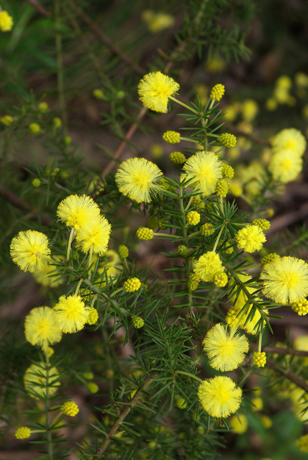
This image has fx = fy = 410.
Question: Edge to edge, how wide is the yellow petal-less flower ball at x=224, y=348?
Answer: 1.2 centimetres

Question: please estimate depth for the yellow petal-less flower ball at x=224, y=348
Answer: 11.0 centimetres

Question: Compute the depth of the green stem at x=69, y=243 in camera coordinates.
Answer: 10.8 centimetres

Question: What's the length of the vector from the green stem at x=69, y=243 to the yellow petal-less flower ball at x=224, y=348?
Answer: 4.9 centimetres

